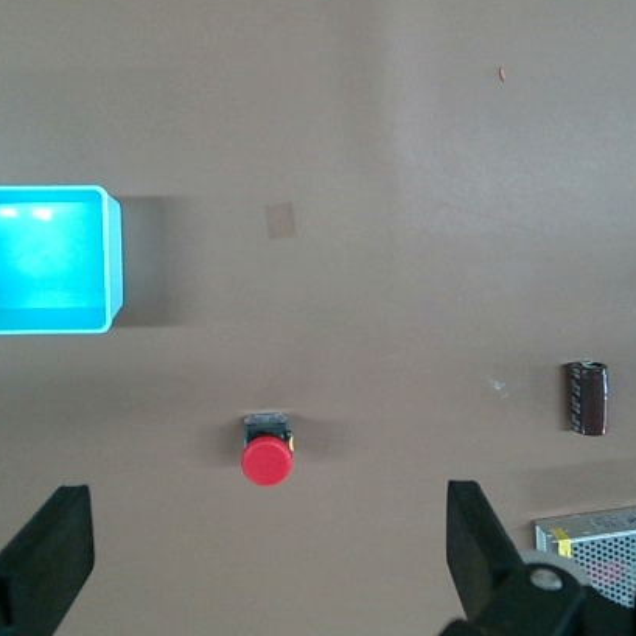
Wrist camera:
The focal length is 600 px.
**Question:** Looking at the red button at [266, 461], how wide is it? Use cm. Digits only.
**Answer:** 3.8

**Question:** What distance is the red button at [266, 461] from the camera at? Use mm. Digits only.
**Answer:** 457

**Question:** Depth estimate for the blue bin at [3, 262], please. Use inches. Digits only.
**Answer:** 19.7

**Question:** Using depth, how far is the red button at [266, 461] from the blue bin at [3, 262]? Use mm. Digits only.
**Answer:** 273

